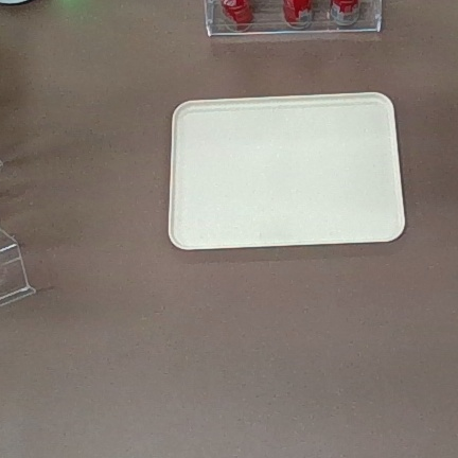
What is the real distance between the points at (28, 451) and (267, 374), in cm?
35.7
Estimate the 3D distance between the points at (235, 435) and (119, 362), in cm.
20.6
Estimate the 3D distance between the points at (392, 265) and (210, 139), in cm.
36.7
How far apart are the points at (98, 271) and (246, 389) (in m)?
0.296
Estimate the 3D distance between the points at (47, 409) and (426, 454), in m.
0.549
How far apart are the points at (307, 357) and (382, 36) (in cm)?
56.8
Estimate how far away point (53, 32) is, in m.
1.279
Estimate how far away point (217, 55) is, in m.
1.240
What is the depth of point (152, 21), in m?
1.277
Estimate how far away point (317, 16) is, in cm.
124.3
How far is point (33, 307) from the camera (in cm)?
108.0
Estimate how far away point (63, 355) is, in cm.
104.9
